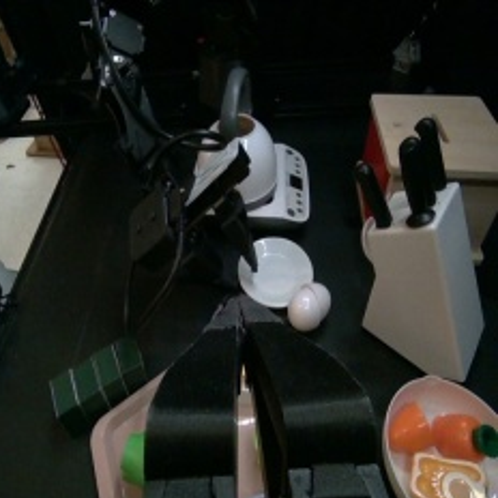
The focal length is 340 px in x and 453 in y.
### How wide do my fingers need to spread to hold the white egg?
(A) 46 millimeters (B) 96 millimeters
(A)

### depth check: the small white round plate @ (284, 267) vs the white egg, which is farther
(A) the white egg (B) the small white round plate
(B)

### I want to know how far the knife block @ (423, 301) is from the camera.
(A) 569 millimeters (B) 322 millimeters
(B)

